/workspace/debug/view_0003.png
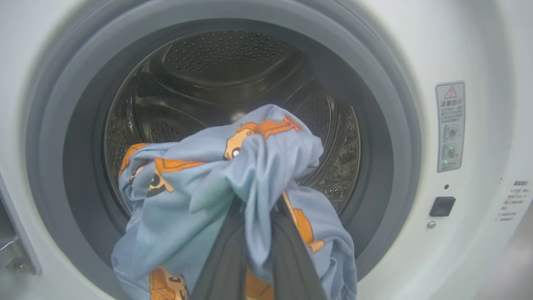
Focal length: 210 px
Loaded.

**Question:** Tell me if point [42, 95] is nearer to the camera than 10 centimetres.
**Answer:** no

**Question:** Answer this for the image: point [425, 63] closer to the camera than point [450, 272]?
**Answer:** yes

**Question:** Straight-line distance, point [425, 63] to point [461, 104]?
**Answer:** 5.4 centimetres

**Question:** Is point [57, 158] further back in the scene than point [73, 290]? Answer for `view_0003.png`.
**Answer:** no

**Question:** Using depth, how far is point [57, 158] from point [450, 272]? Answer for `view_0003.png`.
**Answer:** 38.6 centimetres

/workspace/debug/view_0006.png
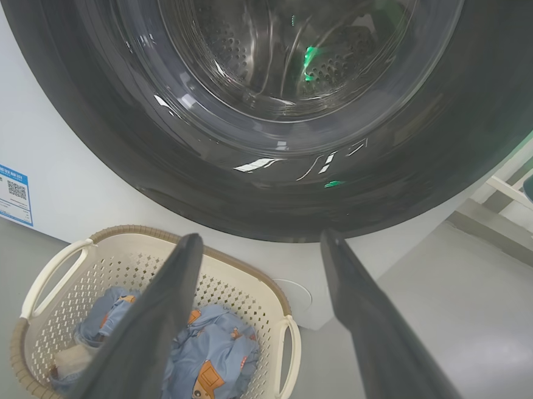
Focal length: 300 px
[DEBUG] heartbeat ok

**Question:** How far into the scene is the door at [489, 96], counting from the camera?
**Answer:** 24.7 centimetres

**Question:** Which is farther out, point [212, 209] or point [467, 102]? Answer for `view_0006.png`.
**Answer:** point [212, 209]

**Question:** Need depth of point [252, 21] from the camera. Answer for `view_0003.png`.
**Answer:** 13.9 centimetres

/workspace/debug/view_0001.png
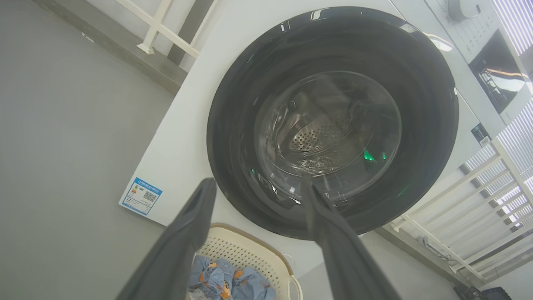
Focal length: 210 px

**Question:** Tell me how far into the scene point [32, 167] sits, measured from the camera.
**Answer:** 47.6 centimetres

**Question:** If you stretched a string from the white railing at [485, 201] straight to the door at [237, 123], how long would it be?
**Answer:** 241.7 centimetres

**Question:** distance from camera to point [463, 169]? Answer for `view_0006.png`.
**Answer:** 27.7 centimetres

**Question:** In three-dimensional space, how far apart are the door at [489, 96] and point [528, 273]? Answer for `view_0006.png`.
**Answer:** 154.0 centimetres

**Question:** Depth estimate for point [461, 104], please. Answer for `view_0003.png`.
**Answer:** 17.4 centimetres

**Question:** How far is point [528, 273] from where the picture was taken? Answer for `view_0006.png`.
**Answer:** 131.3 centimetres

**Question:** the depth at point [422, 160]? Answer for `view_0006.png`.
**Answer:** 28.8 centimetres

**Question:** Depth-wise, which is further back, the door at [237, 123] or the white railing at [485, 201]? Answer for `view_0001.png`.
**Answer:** the white railing

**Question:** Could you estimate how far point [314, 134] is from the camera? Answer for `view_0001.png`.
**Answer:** 49.6 centimetres

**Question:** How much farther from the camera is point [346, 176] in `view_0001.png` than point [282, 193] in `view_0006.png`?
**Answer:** 19.1 centimetres

